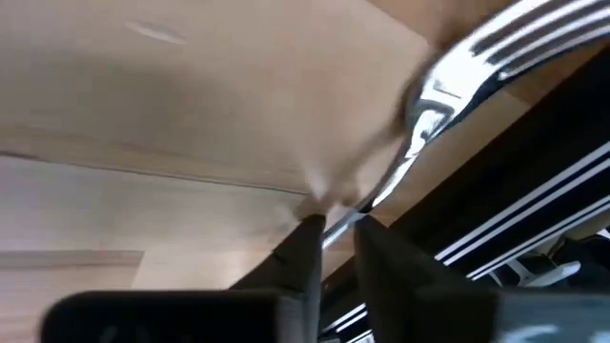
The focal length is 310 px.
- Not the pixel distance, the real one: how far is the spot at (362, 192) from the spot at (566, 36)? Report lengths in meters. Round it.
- 0.07 m
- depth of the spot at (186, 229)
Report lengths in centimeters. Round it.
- 9 cm
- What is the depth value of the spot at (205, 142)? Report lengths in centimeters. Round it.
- 7 cm
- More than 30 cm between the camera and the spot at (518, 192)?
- no
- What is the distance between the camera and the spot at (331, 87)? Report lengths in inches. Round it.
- 3 in
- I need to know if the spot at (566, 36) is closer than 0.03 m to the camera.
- no
